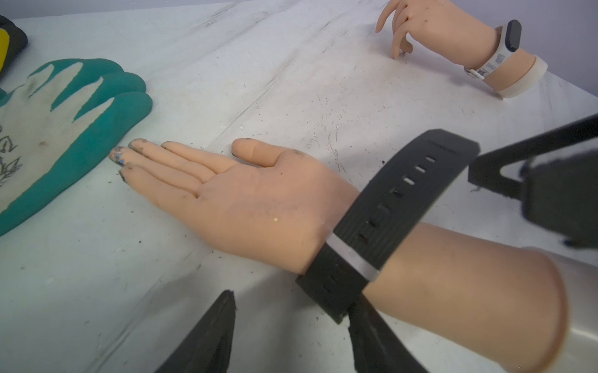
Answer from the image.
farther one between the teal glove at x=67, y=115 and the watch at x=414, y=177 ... The teal glove.
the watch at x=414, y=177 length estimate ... 88 mm.
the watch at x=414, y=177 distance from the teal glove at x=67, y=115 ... 235 mm.
